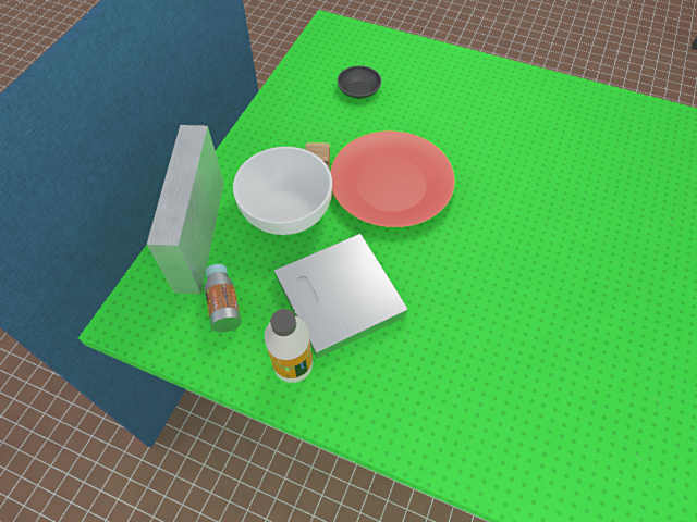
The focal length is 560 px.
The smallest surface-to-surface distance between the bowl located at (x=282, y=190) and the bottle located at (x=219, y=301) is 75 mm.
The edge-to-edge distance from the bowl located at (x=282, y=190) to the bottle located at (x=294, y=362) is 160 mm.
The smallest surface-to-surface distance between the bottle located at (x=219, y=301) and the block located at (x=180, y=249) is 7 mm.
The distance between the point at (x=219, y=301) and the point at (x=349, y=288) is 183 mm.
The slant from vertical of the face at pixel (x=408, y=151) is 66°.
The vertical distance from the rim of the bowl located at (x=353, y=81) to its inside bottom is 20 mm.
